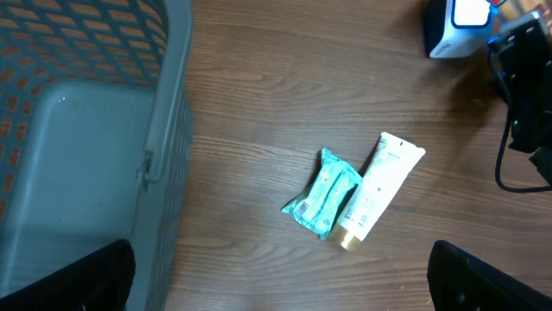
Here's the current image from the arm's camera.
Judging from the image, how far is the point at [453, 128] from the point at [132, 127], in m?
roughly 0.564 m
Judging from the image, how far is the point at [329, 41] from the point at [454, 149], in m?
roughly 0.303 m
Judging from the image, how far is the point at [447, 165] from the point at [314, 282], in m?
roughly 0.315 m
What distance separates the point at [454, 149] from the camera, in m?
roughly 0.509 m
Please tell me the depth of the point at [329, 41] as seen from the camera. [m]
roughly 0.512 m
